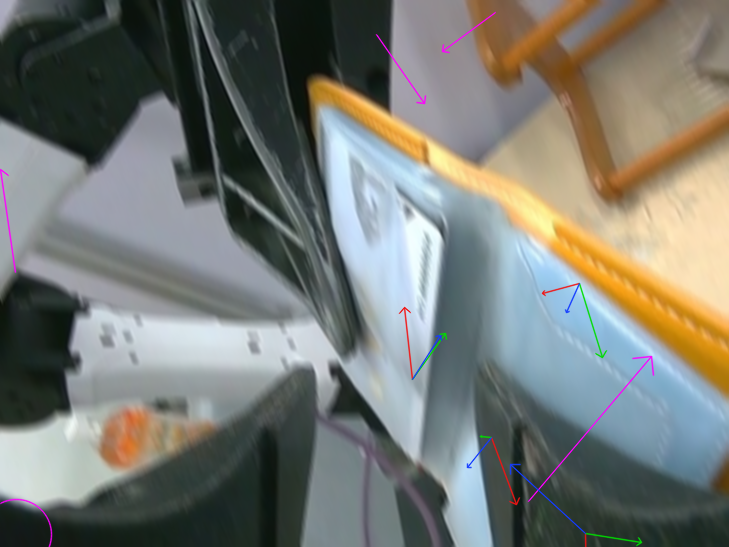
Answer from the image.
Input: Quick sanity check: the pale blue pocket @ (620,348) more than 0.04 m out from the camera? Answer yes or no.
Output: yes
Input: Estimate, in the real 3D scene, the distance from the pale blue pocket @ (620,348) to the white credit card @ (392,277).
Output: 0.068 m
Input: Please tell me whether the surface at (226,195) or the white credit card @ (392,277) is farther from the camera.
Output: the surface at (226,195)
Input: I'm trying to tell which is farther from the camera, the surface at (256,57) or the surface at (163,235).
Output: the surface at (163,235)
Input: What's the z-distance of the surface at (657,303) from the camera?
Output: 0.092 m
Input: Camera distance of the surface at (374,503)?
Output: 0.611 m
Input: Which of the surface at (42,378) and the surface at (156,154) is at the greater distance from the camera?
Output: the surface at (156,154)
